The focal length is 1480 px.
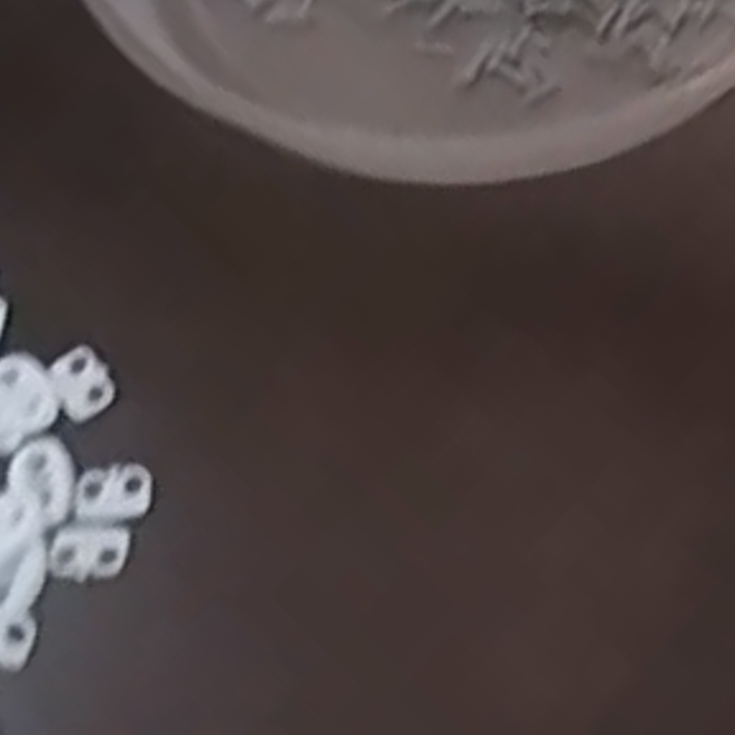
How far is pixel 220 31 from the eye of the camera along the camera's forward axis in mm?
434

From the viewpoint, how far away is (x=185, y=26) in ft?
1.42

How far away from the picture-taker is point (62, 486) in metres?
0.38

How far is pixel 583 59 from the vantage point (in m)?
0.41

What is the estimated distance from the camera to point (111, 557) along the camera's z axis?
37.0 cm

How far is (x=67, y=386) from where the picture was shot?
0.39 m

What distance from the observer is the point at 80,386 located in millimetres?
392
